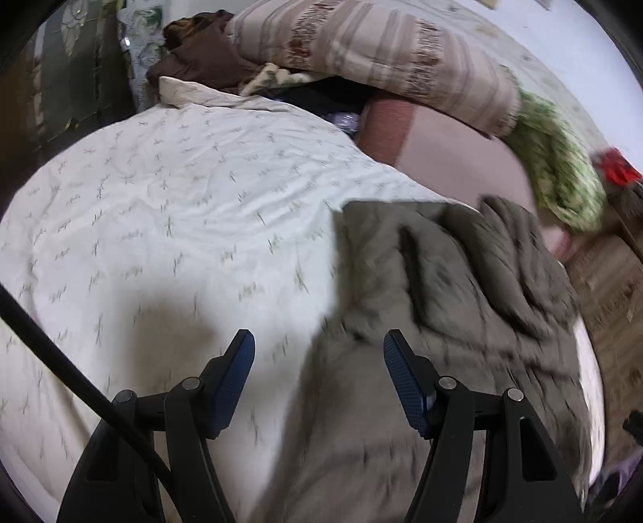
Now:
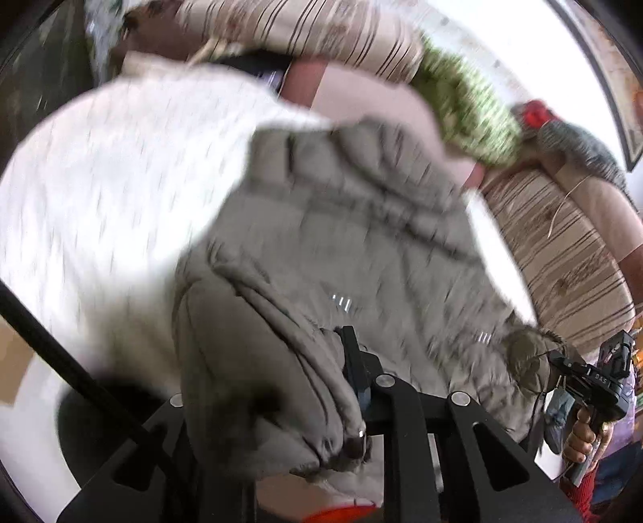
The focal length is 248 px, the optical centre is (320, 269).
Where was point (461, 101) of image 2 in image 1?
[558, 161]
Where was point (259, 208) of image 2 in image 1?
[373, 396]
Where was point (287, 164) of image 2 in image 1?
[411, 294]
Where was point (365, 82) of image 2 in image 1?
[457, 132]
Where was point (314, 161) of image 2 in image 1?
[450, 295]
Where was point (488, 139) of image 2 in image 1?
[583, 208]
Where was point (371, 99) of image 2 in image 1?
[467, 155]
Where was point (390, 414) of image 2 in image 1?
on the gripper
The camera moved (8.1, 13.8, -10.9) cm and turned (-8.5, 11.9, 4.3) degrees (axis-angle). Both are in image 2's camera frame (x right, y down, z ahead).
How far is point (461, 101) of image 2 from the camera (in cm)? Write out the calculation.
In image 1: (558, 161)
Lens distortion: too large to triangulate
Depth ≈ 55.0 cm
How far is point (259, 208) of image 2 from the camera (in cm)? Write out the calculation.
In image 1: (373, 396)
Lens distortion: too large to triangulate
Depth ≈ 28.4 cm
